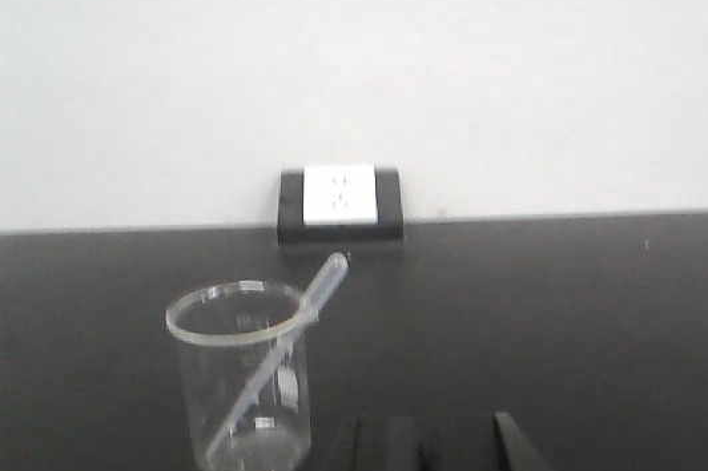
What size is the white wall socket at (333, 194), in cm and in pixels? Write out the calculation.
True span ≈ 8.5 cm
Endpoints: (303, 195), (374, 194)
Apparent span = √((374 - 303)² + (195 - 194)²) = 71 px
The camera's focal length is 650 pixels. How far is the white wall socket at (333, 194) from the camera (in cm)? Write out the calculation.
Depth = focal length × true span / apparent span = 650 × 8.5 / 71 = 77.8 cm
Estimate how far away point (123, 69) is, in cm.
76.2
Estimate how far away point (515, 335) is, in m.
0.554
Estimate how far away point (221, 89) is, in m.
0.781
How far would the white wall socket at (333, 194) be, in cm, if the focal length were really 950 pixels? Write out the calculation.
Depth = focal length × true span / apparent span = 950 × 8.5 / 71 = 113.7 cm
